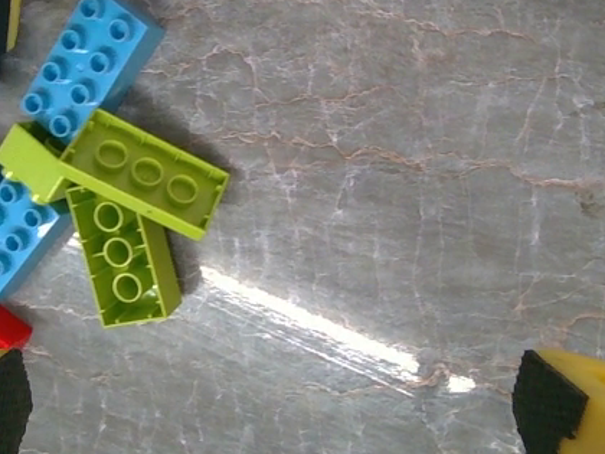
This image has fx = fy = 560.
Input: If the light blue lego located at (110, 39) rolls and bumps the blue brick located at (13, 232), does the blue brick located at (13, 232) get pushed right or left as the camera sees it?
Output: left
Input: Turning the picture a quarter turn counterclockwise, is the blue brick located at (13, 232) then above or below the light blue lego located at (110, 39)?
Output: below
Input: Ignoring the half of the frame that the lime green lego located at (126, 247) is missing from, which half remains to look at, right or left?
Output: left
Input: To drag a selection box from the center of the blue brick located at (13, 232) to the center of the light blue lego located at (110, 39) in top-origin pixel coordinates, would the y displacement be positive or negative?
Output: negative
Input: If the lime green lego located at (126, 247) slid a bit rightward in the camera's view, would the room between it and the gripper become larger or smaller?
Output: smaller
